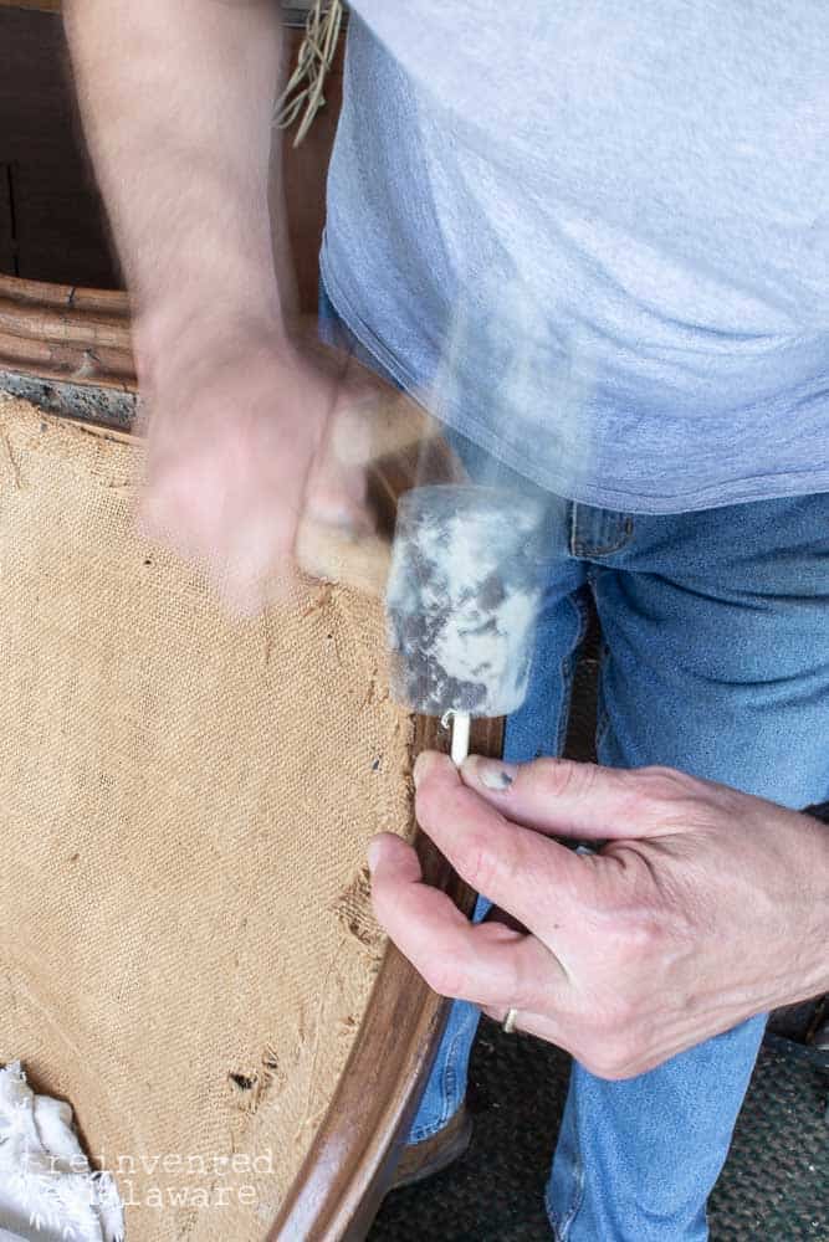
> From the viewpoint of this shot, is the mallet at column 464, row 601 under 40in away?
yes
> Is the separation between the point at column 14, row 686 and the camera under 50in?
yes
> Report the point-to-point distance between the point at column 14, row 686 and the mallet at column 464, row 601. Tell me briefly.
Approximately 12.5in.
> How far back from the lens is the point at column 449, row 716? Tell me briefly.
Depth: 28.8in.
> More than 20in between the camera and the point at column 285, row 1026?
yes
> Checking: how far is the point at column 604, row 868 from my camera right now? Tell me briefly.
Roughly 28.5in.
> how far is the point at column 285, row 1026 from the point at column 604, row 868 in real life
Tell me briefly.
My estimate is 6.8in.
